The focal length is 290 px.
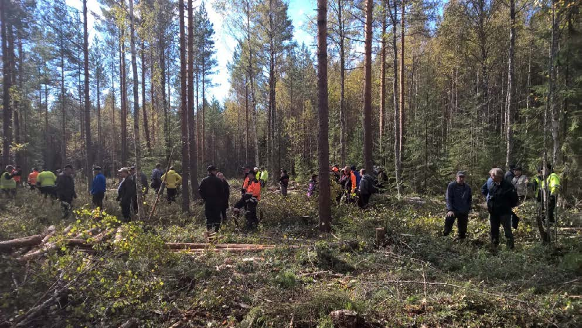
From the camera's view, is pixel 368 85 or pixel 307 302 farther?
pixel 368 85

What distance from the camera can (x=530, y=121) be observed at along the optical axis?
9461 millimetres

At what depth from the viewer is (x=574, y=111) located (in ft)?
32.3

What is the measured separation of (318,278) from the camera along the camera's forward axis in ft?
16.4

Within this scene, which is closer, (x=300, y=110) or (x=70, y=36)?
(x=70, y=36)

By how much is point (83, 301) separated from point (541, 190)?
29.8ft

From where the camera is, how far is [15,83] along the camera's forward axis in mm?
19031

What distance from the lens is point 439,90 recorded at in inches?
1006

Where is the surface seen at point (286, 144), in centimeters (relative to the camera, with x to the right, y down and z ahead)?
(-51, -247, 3553)

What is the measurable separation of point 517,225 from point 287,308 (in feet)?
21.5

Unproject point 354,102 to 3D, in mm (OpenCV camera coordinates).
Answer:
(7412, -7137, 33531)

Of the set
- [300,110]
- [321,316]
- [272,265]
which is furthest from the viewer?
[300,110]

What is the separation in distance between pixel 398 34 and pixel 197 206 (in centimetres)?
1281

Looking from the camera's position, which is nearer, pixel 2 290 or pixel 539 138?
pixel 2 290

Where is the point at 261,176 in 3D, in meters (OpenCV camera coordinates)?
(-1.69, 0.75, 16.56)

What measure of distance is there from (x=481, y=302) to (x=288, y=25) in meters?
21.4

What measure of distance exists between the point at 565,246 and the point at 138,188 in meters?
11.1

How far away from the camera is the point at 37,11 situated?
1825 cm

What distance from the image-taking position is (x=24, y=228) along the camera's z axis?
14.1ft

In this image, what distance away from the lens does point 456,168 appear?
1430 centimetres

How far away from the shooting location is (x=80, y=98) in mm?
28859

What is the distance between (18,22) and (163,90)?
26.4 feet

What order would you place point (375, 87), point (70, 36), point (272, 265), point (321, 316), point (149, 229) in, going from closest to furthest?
point (321, 316)
point (272, 265)
point (149, 229)
point (70, 36)
point (375, 87)
